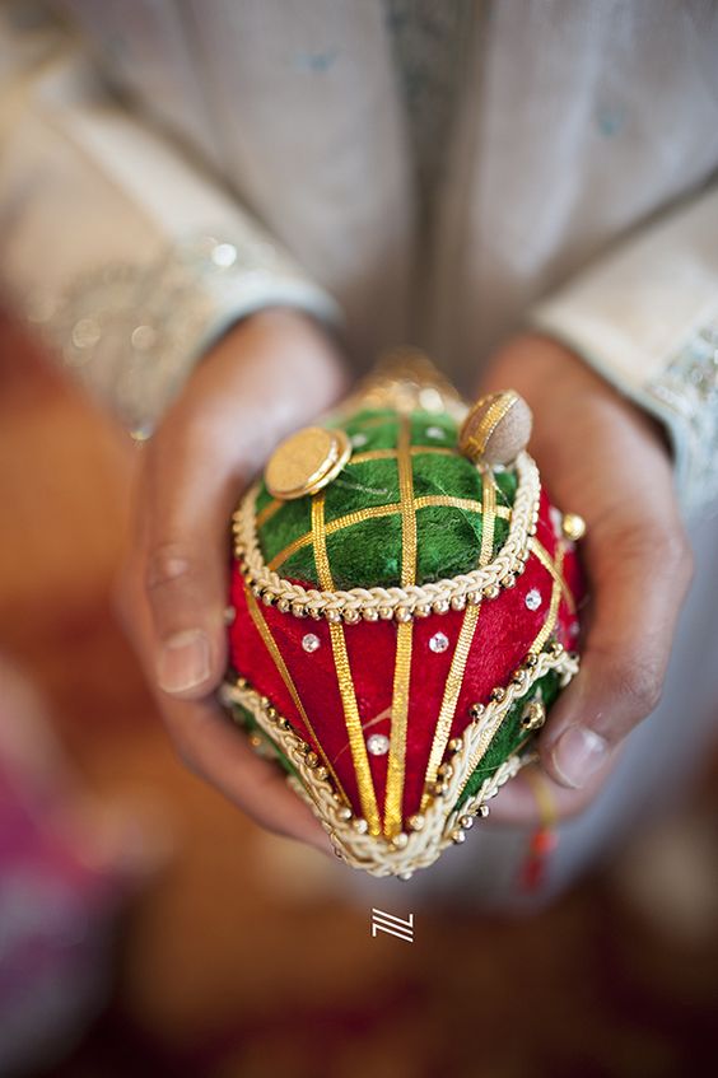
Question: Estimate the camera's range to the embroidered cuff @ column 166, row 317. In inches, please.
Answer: roughly 17.4 inches

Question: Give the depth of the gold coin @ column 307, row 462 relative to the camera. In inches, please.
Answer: roughly 14.1 inches

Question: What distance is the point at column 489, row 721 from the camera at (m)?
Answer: roughly 0.340 meters

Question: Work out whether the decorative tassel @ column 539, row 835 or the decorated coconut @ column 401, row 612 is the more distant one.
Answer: the decorative tassel

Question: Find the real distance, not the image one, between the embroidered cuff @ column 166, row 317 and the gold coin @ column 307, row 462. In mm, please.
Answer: roughly 112 millimeters

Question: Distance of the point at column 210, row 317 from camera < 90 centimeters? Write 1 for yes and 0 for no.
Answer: 1

